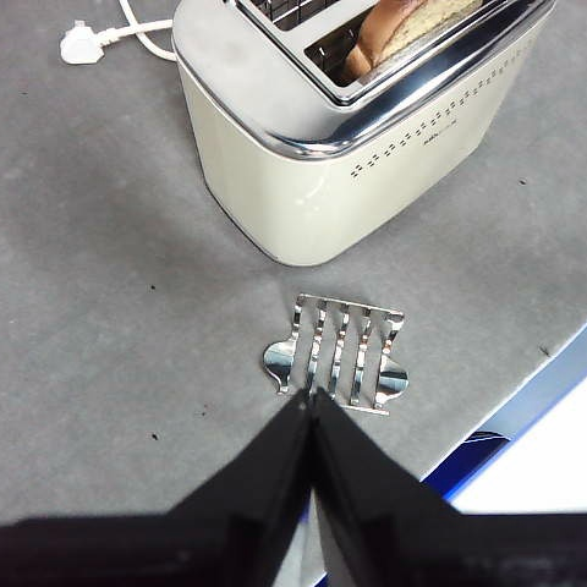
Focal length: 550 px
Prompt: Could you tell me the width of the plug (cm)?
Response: ~4.0cm

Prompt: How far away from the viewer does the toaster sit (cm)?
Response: ~31.4cm

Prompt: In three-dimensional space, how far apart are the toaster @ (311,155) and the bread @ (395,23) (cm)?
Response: ~9.5cm

